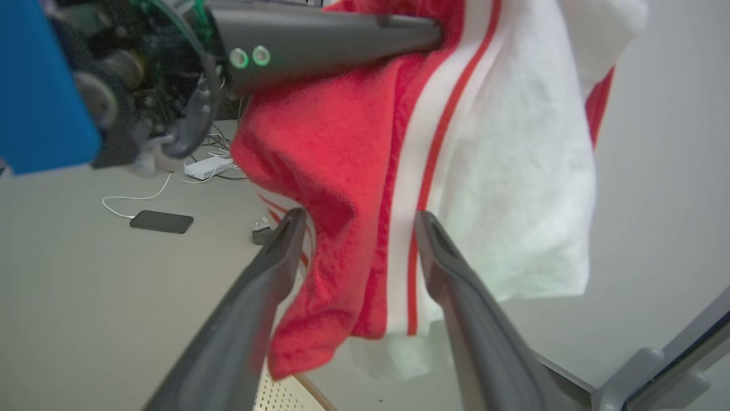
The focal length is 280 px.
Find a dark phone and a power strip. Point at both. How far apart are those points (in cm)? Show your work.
Dark phone: pixel (150, 220), depth ≈ 87.3 cm
Power strip: pixel (211, 166), depth ≈ 121.9 cm
Offset across the image ≈ 22.0 cm
Depth offset = 121.9 - 87.3 = 34.6 cm
Straight-line distance = sqrt(offset across the image^2 + depth offset^2) = sqrt(22.0^2 + 34.6^2) = 41.0 cm
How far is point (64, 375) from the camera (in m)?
0.461
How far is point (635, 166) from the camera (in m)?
0.467
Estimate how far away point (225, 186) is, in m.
1.151
